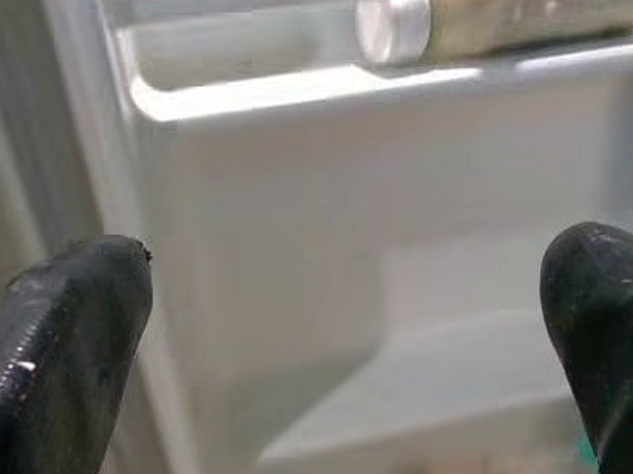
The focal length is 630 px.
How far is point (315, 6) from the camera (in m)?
0.261
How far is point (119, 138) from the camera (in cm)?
22.6
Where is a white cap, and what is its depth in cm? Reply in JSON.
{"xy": [396, 22], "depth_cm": 24.2}
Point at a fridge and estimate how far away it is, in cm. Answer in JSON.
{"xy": [118, 50], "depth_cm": 21.6}
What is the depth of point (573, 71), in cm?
26.1
